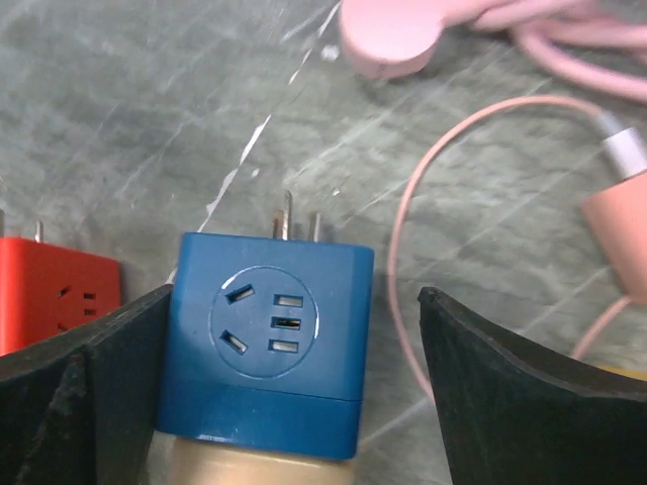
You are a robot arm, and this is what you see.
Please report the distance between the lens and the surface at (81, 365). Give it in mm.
85 mm
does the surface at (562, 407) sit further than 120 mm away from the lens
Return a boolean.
false
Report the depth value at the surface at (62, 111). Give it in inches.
8.0 in
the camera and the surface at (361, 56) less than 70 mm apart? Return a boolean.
false
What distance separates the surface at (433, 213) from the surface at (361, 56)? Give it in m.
0.068 m
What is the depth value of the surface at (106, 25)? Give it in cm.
20.3 cm
